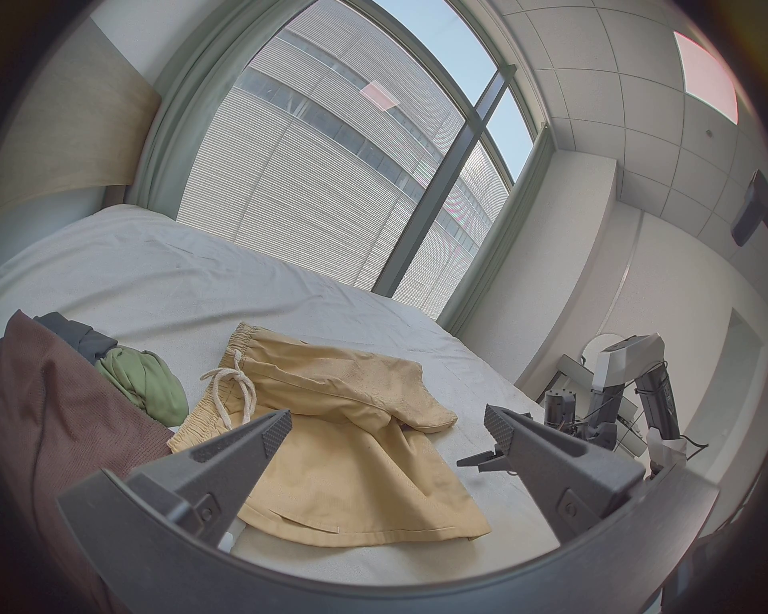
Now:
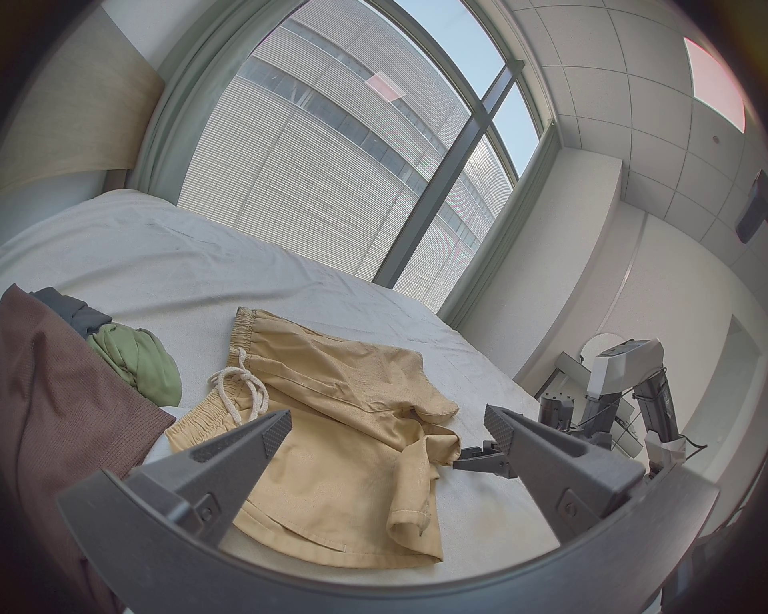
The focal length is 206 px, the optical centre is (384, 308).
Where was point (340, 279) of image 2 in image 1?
[339, 288]
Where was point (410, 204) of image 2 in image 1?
[408, 211]
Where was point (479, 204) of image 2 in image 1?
[476, 209]
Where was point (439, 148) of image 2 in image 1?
[435, 154]
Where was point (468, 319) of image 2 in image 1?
[468, 323]
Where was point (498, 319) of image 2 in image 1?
[498, 322]
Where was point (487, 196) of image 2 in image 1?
[483, 200]
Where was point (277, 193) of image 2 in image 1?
[275, 204]
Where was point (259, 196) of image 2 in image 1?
[257, 207]
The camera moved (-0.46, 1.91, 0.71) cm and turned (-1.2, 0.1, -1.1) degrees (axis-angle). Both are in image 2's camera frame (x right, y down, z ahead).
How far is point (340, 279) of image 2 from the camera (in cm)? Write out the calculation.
Match in image 1: (339, 288)
Lens distortion: small
Without the rotation = (339, 288) rotated by (1.2, -0.1, 1.1) degrees = (339, 283)
Disparity in y = 283 - 279 = 4 px, too small to triangulate
Depth ≈ 96.4 cm
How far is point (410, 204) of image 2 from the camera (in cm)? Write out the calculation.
Match in image 1: (408, 211)
Lens distortion: small
Without the rotation = (408, 211) rotated by (1.2, -0.1, 1.1) degrees = (410, 206)
Disparity in y = 206 - 204 = 2 px, too small to triangulate
Depth ≈ 135.2 cm
